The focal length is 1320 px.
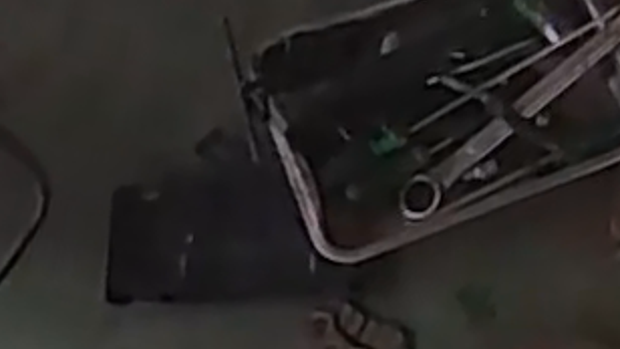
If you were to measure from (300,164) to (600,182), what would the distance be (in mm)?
321

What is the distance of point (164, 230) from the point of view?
1428 mm

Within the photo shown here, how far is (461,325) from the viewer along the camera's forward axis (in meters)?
1.367

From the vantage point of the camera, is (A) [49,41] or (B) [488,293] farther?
(A) [49,41]

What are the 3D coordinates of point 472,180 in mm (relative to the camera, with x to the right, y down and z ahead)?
(171, 7, 1394)

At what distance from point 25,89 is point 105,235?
0.247 meters

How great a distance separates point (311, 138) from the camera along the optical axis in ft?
4.704

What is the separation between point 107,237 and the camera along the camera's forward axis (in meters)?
1.437

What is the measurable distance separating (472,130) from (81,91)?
47.9 centimetres

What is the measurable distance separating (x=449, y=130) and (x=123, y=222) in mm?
359

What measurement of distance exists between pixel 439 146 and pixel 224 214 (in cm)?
24.1

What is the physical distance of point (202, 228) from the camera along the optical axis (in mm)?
1431

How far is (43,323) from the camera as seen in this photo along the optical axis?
141.8 cm

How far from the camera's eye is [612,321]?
1351 millimetres

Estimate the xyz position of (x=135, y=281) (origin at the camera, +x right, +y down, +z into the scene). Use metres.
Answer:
(-0.181, 0.111, 1.417)

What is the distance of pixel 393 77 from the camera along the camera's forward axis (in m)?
1.438

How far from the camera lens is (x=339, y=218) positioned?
138.0cm

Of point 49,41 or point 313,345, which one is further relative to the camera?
point 49,41

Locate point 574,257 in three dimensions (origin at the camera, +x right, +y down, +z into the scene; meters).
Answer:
(0.275, 0.087, 1.362)

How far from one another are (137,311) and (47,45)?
36.2cm
